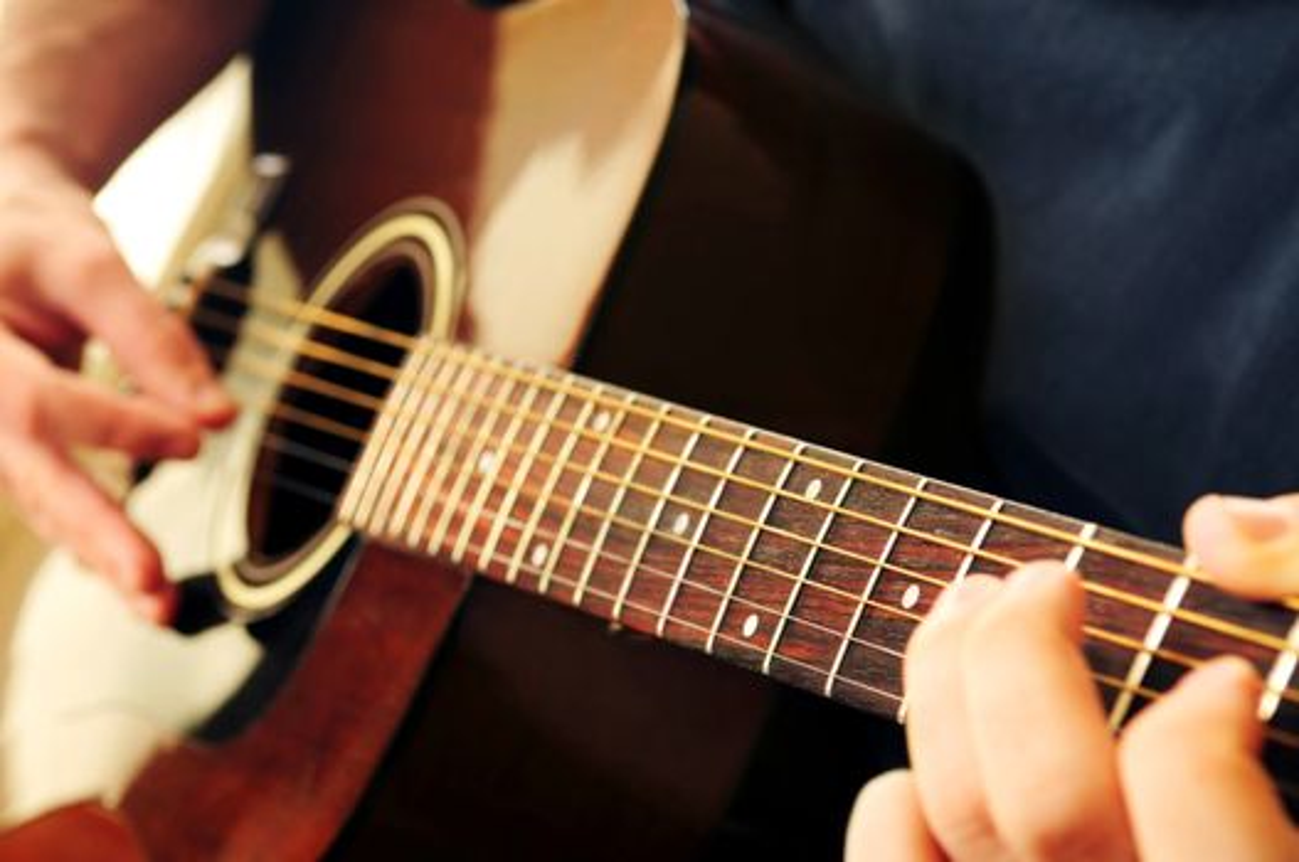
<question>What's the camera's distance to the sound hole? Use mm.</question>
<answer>560 mm</answer>
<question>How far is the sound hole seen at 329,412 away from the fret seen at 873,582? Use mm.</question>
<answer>241 mm</answer>
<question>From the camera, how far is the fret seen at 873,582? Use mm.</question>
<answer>367 mm</answer>
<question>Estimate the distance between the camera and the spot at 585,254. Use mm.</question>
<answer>468 mm</answer>
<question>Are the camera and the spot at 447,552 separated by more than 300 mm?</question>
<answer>yes</answer>
